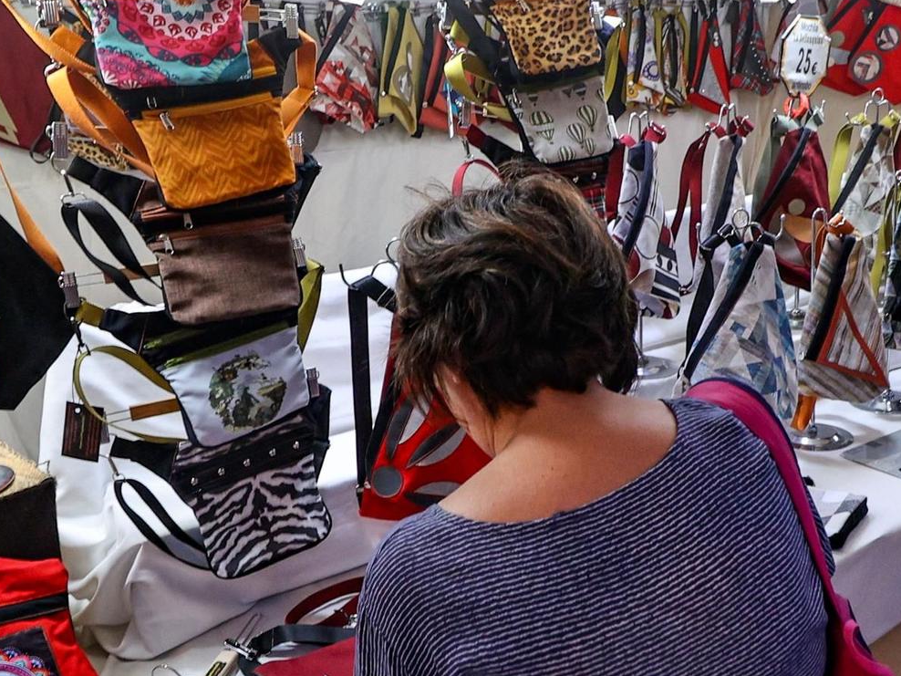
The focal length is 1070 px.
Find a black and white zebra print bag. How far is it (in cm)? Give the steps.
Pixel: (242, 496)
Edges: (149, 540), (324, 458)
Apparent size = sqrt((324 - 149)**2 + (540 - 458)**2) = 193 px
Actual size ~ 26.0 cm
Distance = focal length * actual size / apparent size = 1070 * 26.0 / 193 = 144.1 cm
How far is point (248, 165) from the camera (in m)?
1.305
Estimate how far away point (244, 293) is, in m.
1.342
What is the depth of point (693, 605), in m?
0.858
